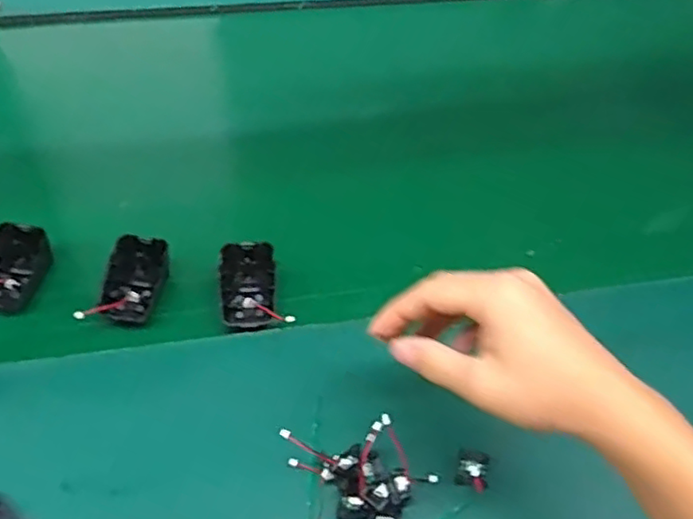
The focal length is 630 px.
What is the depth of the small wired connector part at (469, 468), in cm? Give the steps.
Edge pixels: (483, 452), (477, 492)
Actual size ≈ 2.7 cm
Size in the image = √((483 - 477)² + (492 - 452)²) = 40 px
Distance from the camera = focal length · actual size / size in the image = 630 · 2.7 / 40 = 42.5 cm
